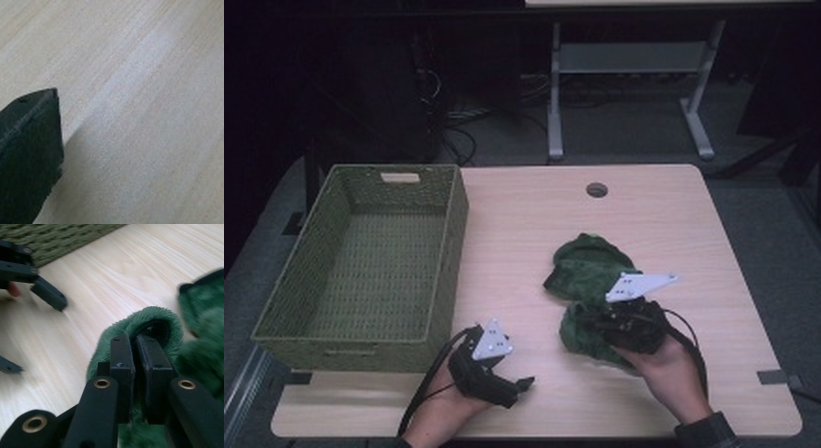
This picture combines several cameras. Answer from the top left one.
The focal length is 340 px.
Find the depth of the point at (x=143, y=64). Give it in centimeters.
11.8 cm, roughly.

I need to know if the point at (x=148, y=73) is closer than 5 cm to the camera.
no

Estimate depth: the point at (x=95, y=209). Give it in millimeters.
101 mm or so.

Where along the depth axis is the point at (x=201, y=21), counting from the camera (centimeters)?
Somewhere near 12.2 cm.

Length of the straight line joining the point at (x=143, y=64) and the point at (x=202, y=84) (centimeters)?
Just about 2.2 cm.

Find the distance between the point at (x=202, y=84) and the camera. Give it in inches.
Roughly 4.4 in from the viewpoint.

